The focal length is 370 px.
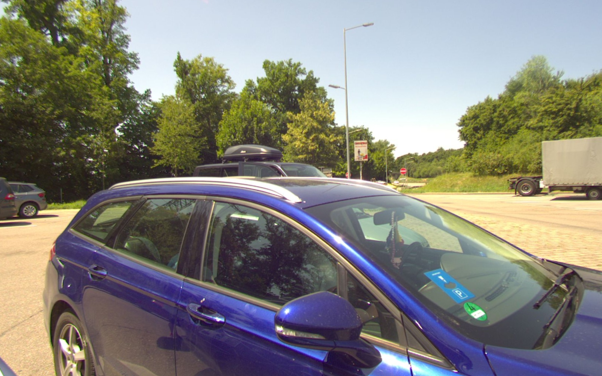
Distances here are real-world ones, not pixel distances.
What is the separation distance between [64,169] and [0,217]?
17.6 meters

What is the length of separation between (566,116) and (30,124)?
45.2m

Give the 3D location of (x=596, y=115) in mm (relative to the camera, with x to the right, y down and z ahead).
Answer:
(28426, -6831, 36733)

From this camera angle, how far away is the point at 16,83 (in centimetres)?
2486

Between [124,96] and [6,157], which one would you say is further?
[124,96]

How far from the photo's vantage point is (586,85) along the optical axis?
137 ft

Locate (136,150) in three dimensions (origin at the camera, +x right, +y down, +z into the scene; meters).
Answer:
(-18.12, -4.08, 40.61)

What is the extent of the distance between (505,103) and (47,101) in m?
50.5

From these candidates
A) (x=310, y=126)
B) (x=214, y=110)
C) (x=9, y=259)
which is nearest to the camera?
(x=9, y=259)

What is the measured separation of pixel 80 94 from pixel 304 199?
31.0 metres

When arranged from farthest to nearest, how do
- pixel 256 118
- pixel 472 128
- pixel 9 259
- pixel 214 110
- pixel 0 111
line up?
1. pixel 214 110
2. pixel 472 128
3. pixel 256 118
4. pixel 0 111
5. pixel 9 259

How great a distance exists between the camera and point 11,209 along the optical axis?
1307 cm

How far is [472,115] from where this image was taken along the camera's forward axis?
4712cm

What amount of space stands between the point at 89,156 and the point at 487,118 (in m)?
43.3

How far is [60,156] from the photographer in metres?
23.7

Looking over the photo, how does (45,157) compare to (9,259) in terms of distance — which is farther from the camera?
(45,157)

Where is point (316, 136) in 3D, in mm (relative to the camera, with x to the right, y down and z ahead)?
(965, -3181, 23686)

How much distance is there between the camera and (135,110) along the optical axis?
132 ft

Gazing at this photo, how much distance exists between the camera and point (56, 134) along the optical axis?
27.7 metres

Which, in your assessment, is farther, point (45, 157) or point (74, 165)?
point (74, 165)

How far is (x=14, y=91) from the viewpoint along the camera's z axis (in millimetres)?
26620

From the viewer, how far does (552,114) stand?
124 feet

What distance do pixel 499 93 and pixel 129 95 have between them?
45321 millimetres
